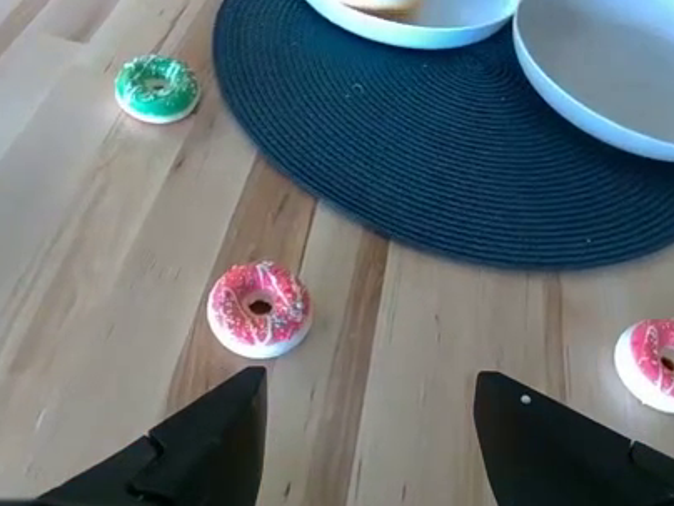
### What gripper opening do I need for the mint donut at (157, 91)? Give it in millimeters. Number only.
49

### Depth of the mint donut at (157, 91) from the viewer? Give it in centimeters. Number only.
32.4

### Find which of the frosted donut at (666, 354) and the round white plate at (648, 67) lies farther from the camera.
round white plate

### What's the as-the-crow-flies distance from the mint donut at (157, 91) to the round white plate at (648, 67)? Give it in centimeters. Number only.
36.7

